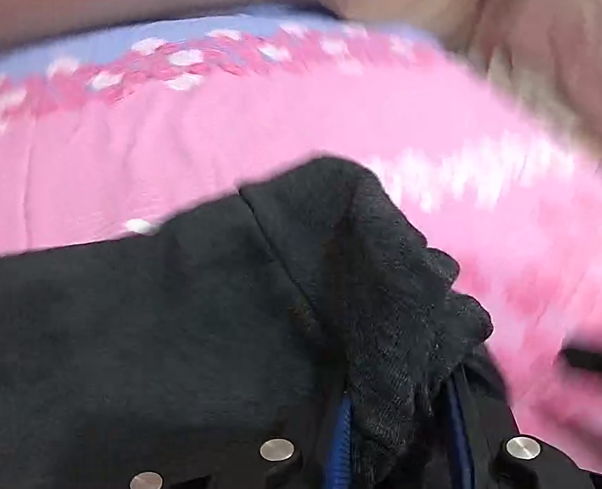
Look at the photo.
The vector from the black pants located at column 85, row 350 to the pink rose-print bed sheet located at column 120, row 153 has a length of 17.4 cm.
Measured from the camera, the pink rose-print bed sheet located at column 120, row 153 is 28.9 cm away.
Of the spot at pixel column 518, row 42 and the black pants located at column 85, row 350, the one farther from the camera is the spot at pixel column 518, row 42.
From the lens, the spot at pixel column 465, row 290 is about 23.4 cm away.
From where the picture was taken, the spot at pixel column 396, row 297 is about 11.1 cm away.
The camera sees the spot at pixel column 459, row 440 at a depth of 7.5 cm.
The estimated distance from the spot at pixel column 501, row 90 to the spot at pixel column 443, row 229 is 41.8 cm.
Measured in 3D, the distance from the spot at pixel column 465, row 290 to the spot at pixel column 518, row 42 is 51.9 cm.
